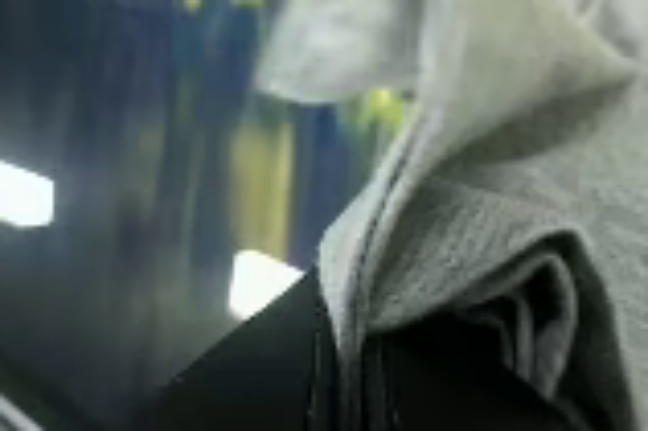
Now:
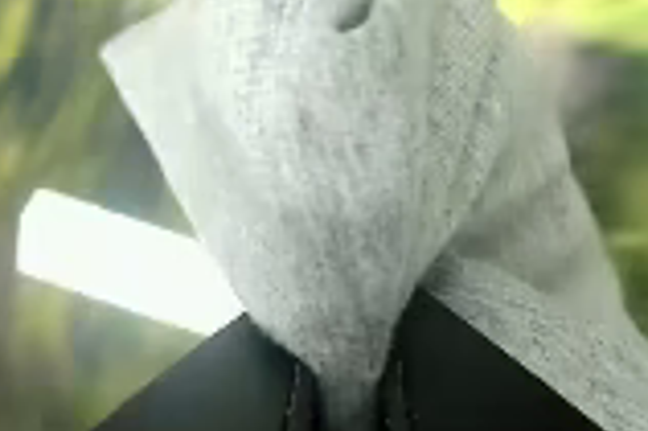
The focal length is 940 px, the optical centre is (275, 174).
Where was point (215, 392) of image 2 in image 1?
on the gripper
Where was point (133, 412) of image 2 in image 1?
on the gripper
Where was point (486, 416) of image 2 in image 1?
on the gripper
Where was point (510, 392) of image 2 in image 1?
on the gripper
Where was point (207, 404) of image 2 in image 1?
on the gripper
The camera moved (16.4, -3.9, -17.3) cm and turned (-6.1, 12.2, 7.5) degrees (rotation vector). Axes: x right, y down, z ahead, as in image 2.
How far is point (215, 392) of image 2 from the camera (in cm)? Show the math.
Match in image 1: it moves with the camera, so can't triangulate
Estimated depth ≈ 11.9 cm
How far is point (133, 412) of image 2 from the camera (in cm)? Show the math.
Match in image 1: it moves with the camera, so can't triangulate
Estimated depth ≈ 11.4 cm
